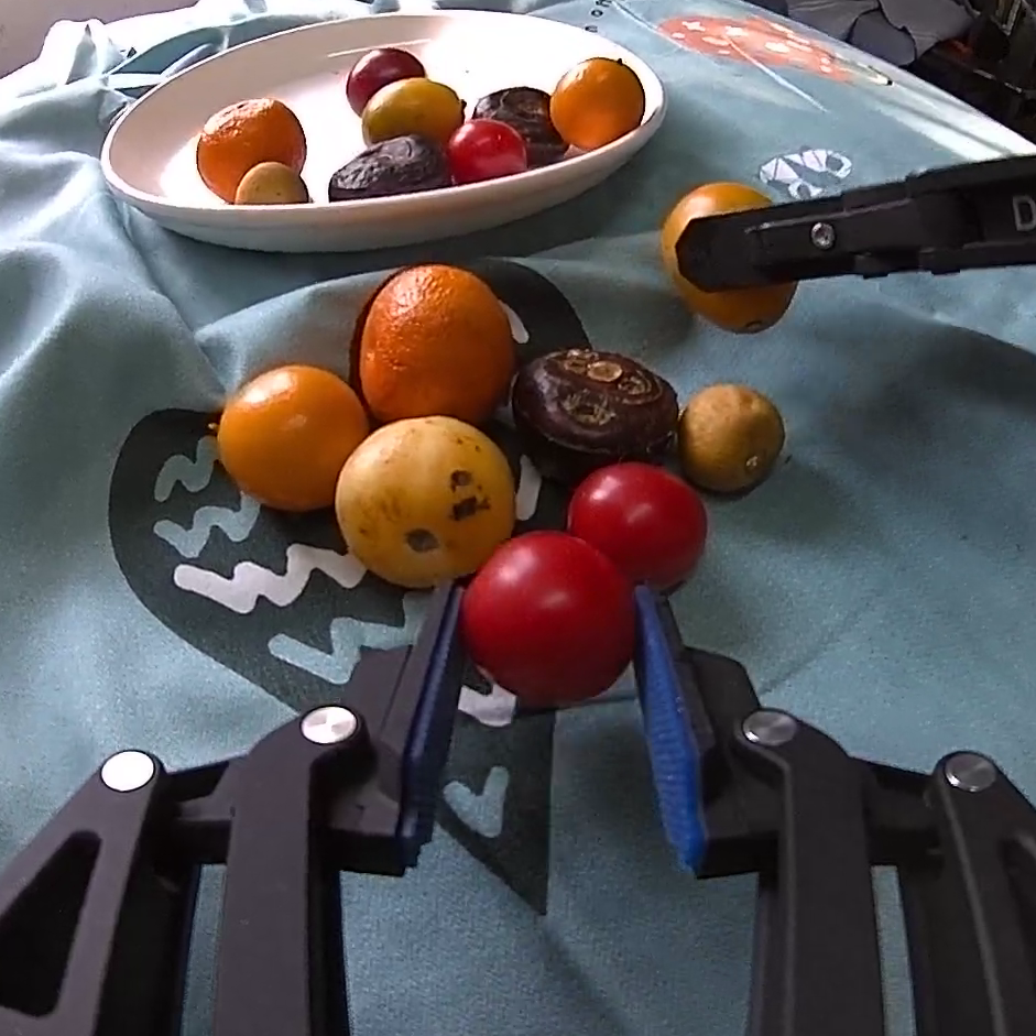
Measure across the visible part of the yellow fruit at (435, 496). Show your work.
Physical size: about 3.8 cm
Endpoints: (340, 529), (509, 471)
Size in pixels = sqrt((509 - 340)^2 + (529 - 471)^2) = 179 px
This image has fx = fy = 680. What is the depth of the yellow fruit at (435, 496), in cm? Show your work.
Distance = focal length * physical size / size in pixels = 680 * 3.8 / 179 = 14.4 cm
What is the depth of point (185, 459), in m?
0.171
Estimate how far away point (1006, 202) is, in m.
0.092
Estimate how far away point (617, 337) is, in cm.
20.6
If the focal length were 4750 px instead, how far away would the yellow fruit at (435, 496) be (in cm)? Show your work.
Distance = focal length * physical size / size in pixels = 4750 * 3.8 / 179 = 100.8 cm
